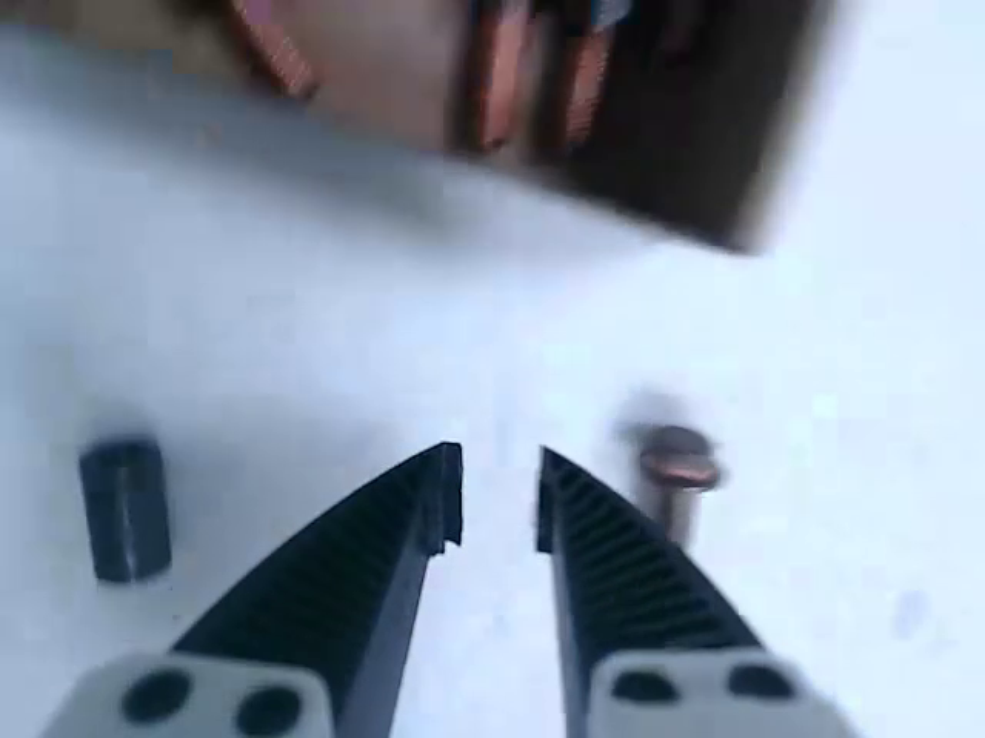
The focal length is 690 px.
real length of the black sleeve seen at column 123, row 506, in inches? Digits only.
1.4

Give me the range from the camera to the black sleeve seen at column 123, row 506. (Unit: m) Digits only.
0.164

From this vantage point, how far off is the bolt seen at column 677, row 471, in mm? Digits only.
161

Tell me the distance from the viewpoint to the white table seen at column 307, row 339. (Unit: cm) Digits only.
16.9

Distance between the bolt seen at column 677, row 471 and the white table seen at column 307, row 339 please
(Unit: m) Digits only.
0.094

